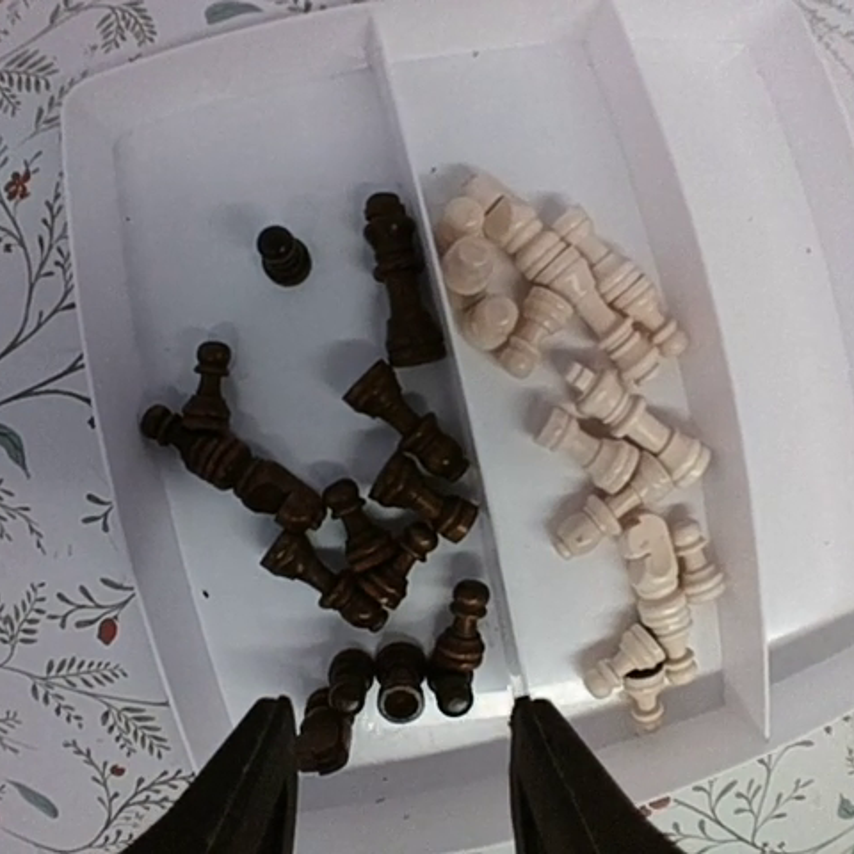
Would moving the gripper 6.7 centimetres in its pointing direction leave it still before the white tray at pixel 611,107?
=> Yes.
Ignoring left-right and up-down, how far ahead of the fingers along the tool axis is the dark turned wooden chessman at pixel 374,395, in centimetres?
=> 10.1 centimetres.
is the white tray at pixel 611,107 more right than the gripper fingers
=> Yes.
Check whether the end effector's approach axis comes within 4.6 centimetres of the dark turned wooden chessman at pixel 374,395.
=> Yes.
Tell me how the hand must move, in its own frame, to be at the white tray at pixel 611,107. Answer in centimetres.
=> 7.4 centimetres right, 10.7 centimetres up, 15.8 centimetres forward.
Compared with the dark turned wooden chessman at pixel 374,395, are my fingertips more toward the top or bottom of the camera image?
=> Bottom.
